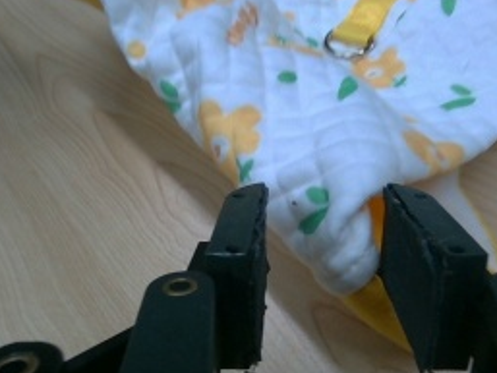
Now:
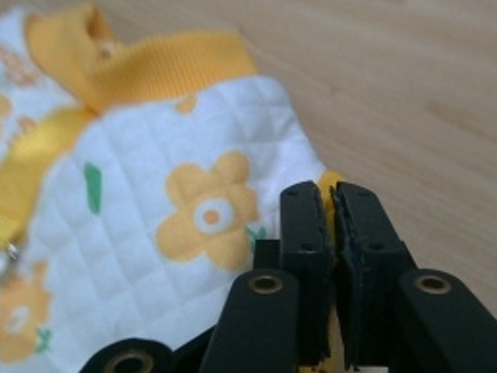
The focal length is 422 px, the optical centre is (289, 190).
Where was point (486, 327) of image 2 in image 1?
on the gripper
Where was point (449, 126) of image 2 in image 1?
out of view
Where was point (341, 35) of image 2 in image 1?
out of view
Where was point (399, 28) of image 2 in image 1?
out of view
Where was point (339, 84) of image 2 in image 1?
out of view
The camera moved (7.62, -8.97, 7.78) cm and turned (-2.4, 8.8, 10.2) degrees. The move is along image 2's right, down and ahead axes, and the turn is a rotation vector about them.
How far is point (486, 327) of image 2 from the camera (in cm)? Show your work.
Same point in image 1: it moves with the camera, so can't triangulate
Estimated depth: about 5.9 cm
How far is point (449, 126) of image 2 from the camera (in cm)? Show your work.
Same point in image 1: out of view, so can't triangulate
Estimated depth: about 14.6 cm
